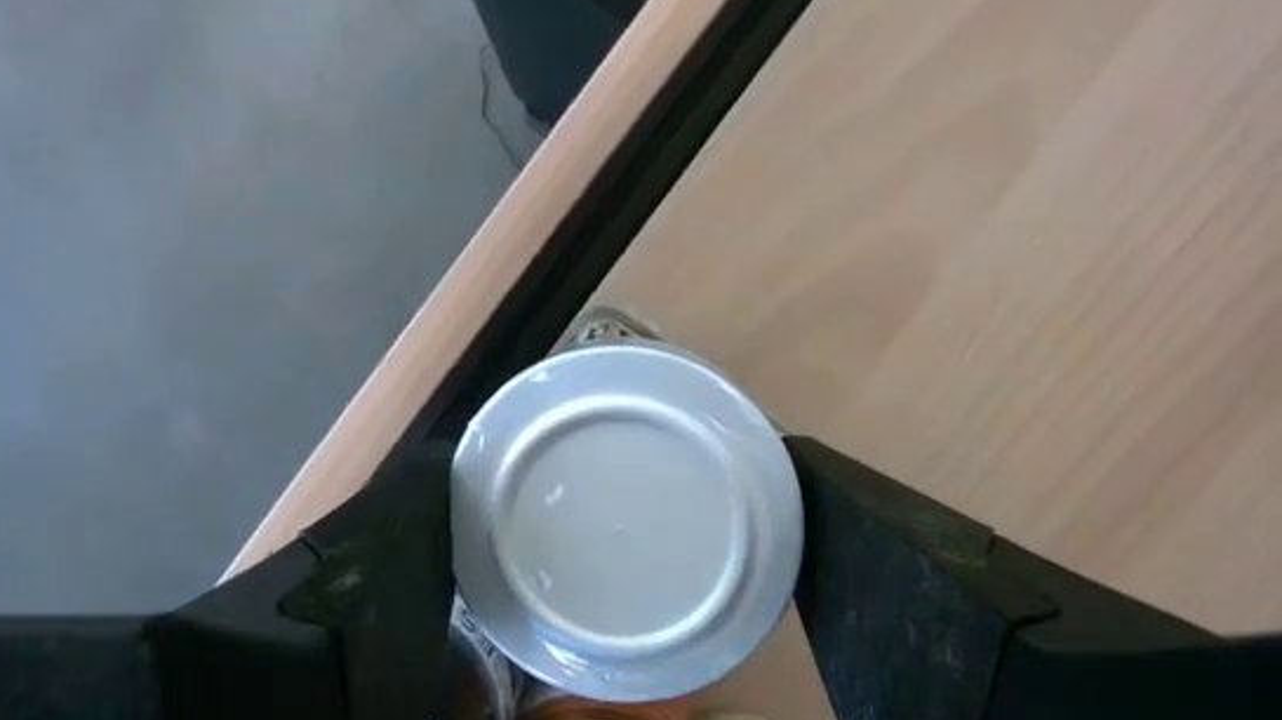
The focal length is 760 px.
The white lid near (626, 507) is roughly 41 millimetres across.
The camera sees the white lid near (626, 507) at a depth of 89 millimetres.
